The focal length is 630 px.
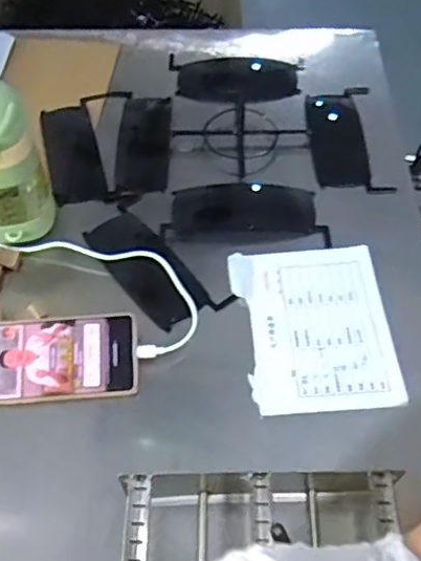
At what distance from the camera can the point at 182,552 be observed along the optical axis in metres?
0.47

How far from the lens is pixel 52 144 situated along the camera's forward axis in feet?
2.56

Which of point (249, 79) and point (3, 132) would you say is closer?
point (3, 132)

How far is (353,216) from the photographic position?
672mm

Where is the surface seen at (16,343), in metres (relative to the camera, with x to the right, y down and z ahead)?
(-0.175, 0.057, 0.564)

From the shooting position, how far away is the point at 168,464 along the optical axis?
3.375 feet

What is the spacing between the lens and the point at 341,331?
1.908 ft

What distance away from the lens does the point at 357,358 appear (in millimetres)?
565

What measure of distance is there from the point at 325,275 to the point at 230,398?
477 millimetres

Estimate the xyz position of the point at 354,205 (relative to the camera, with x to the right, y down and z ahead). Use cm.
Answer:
(15.7, -8.2, 68.2)

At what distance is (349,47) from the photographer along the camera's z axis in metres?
0.84

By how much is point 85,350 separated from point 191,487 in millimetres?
154

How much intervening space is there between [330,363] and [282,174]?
0.786 feet

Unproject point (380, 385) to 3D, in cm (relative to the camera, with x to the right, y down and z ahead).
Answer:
(15.0, 9.2, 54.7)

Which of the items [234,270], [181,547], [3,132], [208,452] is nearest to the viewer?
[181,547]

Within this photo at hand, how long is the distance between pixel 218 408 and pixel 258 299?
0.48m

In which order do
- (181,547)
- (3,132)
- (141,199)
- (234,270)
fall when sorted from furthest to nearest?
(141,199) → (234,270) → (3,132) → (181,547)

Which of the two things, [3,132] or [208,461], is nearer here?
[3,132]

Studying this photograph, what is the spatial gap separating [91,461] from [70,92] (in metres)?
0.55

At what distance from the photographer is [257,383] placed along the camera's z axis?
55.3 cm

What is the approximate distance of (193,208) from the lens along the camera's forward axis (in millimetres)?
766

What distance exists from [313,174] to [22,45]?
43.9 cm

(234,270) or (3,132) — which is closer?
(3,132)
